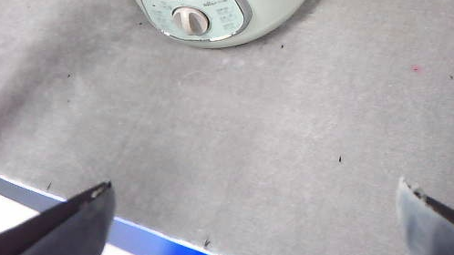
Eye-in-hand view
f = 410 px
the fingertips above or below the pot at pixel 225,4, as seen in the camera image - Below.
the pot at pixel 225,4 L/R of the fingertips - Left.
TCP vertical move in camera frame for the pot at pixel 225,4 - Up.
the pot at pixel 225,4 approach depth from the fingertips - 13.0 inches.
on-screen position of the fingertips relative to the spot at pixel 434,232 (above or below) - Above.
